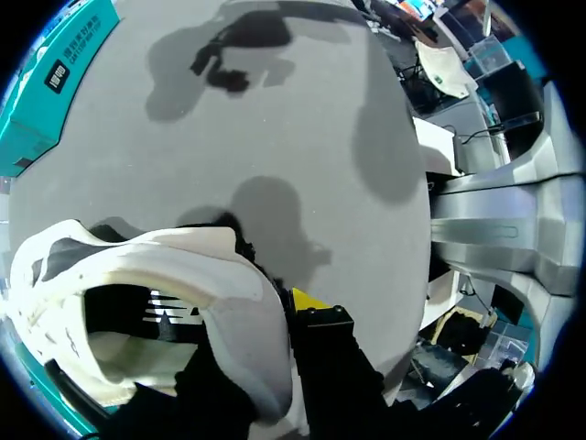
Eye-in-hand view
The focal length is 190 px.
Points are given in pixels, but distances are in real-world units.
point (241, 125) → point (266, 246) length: 5.3 in
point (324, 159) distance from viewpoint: 8.4 in
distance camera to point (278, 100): 8.0 in
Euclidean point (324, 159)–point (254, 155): 3.2 in
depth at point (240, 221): 7.7 in
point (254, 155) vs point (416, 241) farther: point (416, 241)
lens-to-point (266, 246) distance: 7.9 in
